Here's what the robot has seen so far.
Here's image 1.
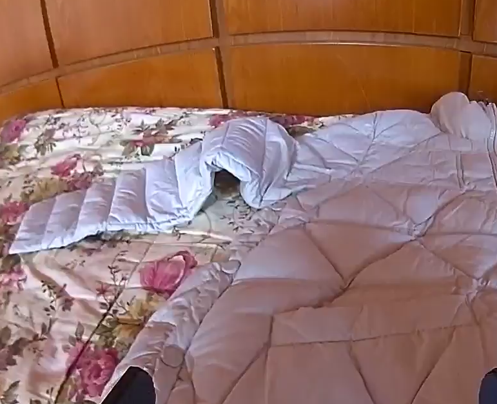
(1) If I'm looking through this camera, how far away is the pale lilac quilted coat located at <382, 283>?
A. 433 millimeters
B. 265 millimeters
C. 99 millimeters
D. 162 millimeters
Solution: B
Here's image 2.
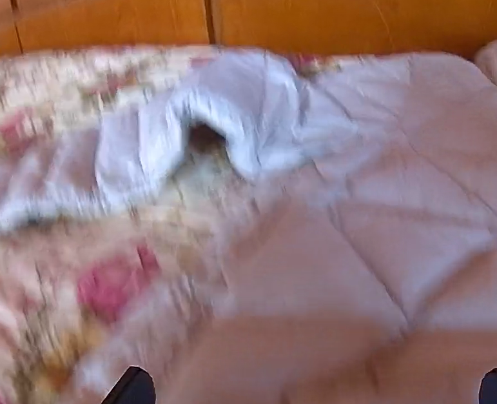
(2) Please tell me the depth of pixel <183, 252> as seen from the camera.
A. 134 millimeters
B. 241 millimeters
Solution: B
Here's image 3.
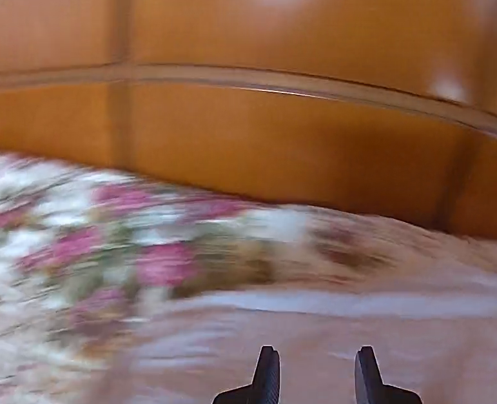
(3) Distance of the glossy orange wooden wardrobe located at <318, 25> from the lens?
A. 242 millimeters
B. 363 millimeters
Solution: B
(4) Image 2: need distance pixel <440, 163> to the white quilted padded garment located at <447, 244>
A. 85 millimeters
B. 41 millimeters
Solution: A
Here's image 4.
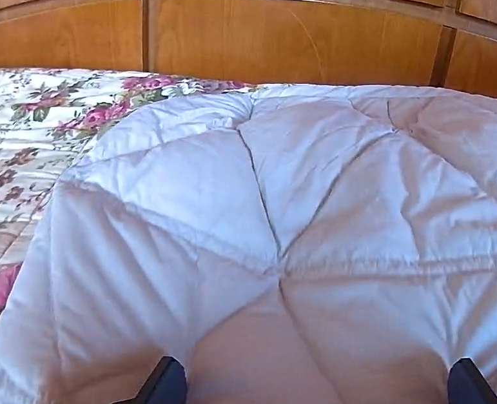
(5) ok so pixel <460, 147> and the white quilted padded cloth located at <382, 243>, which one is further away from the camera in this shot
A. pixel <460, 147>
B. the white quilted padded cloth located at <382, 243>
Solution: A
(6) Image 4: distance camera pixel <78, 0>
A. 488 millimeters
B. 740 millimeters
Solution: A
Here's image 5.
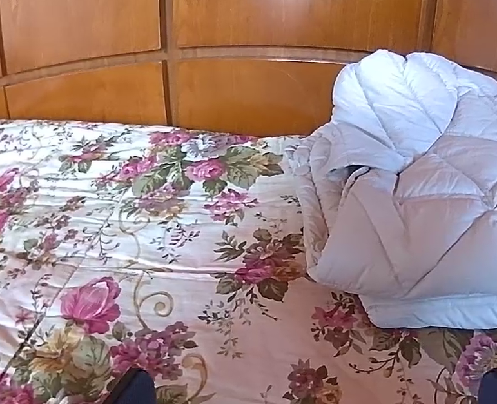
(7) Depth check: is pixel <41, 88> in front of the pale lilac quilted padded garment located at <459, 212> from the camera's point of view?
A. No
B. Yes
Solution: A
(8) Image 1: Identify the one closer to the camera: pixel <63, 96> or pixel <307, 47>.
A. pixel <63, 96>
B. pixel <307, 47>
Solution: B
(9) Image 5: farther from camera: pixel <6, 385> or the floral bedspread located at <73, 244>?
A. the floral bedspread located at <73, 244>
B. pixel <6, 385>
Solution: A
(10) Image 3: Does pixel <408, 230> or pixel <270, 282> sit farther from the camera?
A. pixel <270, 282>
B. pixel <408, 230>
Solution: B
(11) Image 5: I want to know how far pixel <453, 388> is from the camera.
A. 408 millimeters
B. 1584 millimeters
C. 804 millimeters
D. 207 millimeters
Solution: D
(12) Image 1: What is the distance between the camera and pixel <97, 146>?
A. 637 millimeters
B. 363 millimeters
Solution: A
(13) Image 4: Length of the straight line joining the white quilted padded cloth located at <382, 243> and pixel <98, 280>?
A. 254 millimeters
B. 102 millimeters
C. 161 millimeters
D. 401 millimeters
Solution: B
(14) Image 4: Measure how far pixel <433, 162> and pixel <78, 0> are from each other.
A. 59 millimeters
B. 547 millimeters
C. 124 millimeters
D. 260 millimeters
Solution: B
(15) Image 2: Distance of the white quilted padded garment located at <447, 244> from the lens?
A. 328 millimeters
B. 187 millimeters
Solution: B
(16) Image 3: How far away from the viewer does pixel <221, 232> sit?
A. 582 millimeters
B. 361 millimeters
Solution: B
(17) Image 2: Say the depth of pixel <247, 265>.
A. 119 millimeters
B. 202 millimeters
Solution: B
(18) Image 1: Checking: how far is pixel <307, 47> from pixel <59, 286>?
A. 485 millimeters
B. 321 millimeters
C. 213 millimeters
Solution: A
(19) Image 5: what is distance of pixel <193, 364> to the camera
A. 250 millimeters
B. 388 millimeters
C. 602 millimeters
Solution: A
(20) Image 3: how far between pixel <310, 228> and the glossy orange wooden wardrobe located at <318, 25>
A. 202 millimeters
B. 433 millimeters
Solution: A
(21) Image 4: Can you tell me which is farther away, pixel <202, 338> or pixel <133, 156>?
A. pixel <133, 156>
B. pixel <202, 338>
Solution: A
